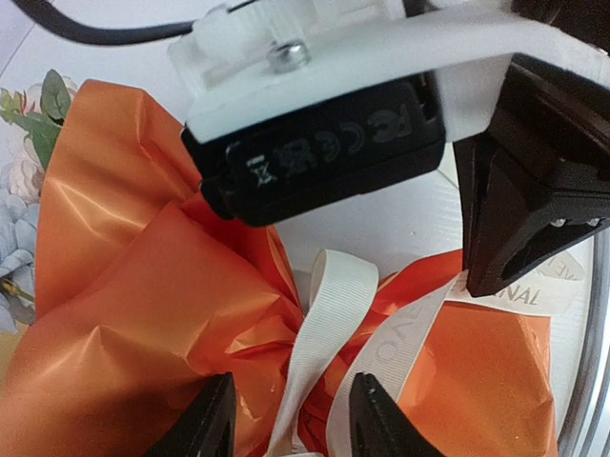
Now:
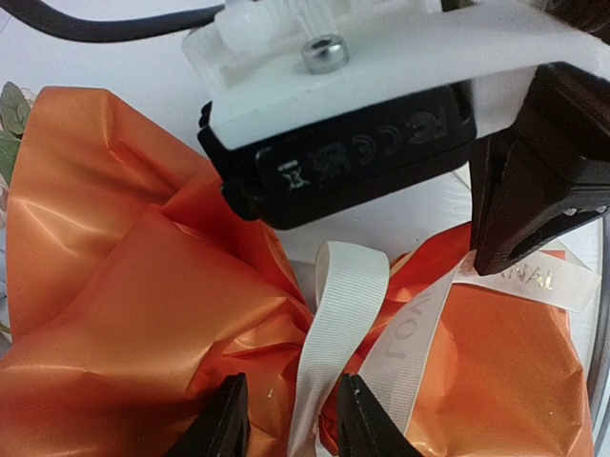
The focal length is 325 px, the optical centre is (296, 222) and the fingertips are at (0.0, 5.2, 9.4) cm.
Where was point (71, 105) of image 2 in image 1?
[109, 100]
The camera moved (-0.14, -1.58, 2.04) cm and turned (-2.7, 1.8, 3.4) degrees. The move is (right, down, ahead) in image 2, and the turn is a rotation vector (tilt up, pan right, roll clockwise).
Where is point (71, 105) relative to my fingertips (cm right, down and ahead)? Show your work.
Same point in image 1: (109, 100)
Lens distortion: too large to triangulate
Depth by eye ~ 13.1 cm
Right of the camera ~ -11.6 cm
Down from the camera ~ -6.0 cm
From the fingertips = (right, down, depth) - fingertips = (-11.6, -6.0, 13.1) - (0.0, 5.2, 9.4) = (-11.6, -11.2, 3.7) cm
Between the fingers? no
